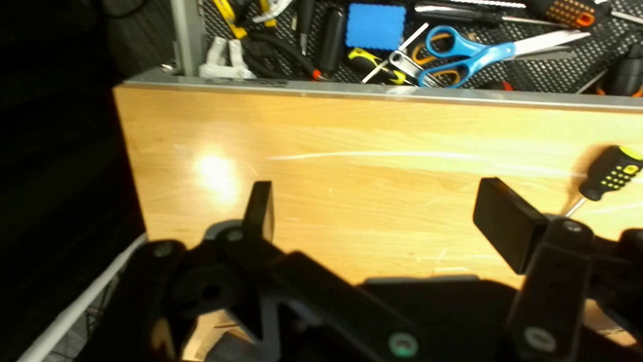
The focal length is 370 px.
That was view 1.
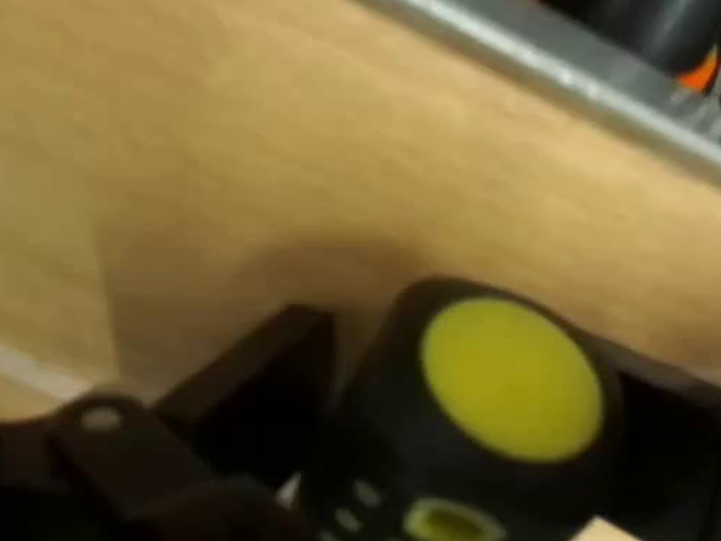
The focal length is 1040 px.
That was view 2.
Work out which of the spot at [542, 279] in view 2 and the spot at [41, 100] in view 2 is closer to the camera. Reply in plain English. The spot at [41, 100] in view 2, by the look of it.
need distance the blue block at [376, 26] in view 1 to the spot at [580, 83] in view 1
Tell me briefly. Roughly 25.7cm in a straight line.
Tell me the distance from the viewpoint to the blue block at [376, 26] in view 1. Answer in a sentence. That's 41.4cm.
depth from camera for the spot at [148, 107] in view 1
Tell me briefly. Estimated at 39.3cm.
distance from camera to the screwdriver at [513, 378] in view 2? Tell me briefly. Somewhere near 14.1cm.
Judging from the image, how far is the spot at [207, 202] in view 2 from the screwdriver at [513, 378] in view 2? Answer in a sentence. I'd say 4.8cm.
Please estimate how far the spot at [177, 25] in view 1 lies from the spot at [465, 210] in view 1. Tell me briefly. Close to 39.1cm.
